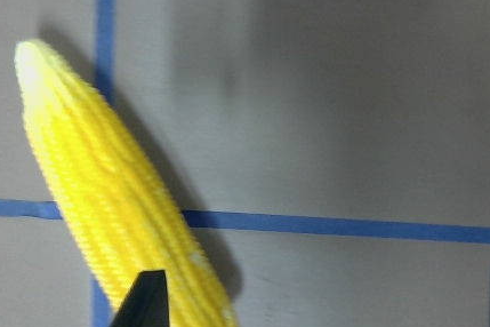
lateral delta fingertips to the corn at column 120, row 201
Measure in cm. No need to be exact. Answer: 9 centimeters left
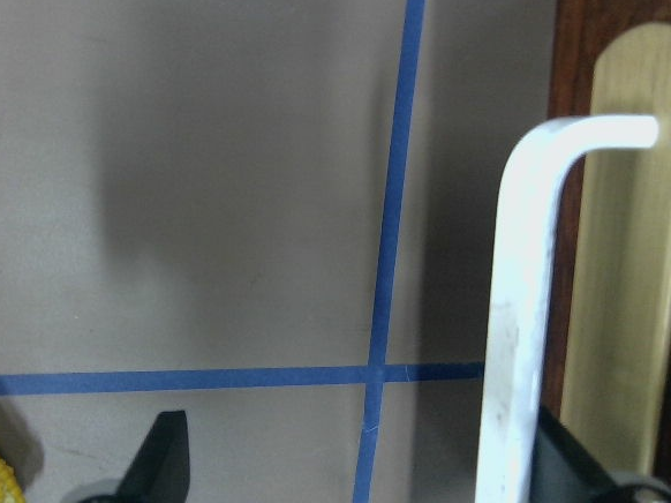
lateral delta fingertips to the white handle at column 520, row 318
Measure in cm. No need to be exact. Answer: 4 centimeters right
